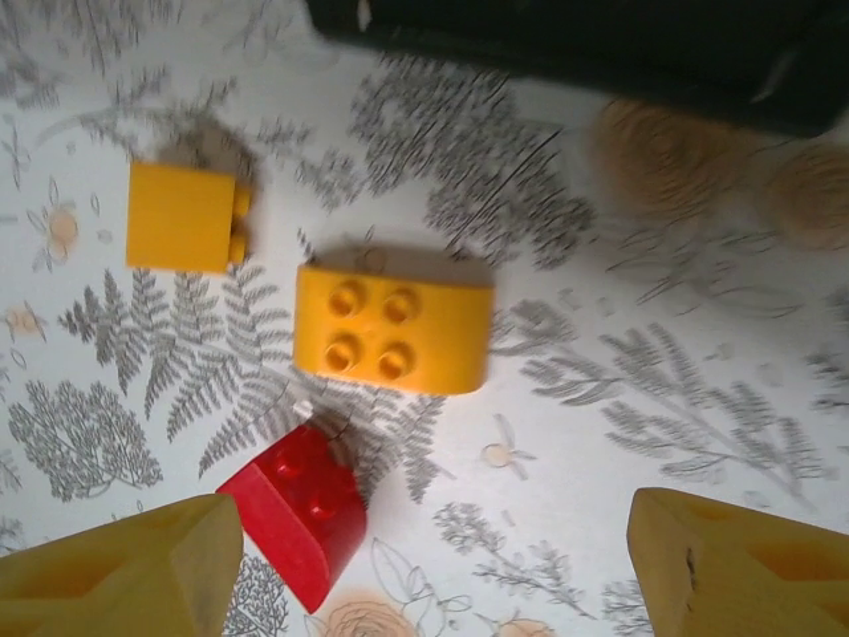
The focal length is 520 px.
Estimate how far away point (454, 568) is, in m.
0.18
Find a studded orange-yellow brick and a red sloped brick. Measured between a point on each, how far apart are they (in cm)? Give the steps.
Studded orange-yellow brick: pixel (393, 329), depth: about 14.7 cm
Red sloped brick: pixel (295, 511), depth: about 15.1 cm
Difference in the image plane: about 6.1 cm
Depth difference = 15.1 - 14.7 = 0.4 cm
Total distance = sqrt(difference in the image plane^2 + depth difference^2) = sqrt(6.1^2 + 0.4^2) = 6.1 cm
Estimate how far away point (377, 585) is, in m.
0.18
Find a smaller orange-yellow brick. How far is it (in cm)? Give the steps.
Position in the image: (186, 216)
Opposite edges: (182, 271), (190, 167)
Span in pixels = sqrt((190 - 182)^2 + (271 - 167)^2) = 104 px
Physical span: about 3.2 cm
Depth = focal length * physical span / span in pixels = 520 * 3.2 / 104 = 16.0 cm
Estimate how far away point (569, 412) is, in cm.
15.8
